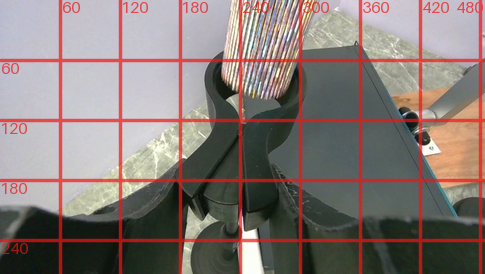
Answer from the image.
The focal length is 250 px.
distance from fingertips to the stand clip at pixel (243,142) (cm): 3.4
